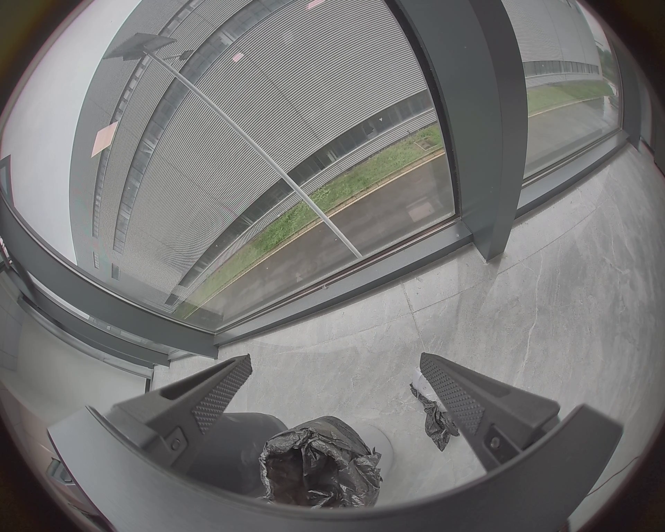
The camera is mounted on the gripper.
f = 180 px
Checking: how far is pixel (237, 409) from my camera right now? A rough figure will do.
About 0.69 m.
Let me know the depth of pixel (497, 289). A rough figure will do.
About 0.37 m.
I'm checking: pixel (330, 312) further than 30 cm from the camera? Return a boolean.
True
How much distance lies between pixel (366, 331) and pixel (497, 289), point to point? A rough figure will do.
About 0.40 m.
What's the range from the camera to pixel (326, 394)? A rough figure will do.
About 0.51 m.
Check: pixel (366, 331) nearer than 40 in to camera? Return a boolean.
True
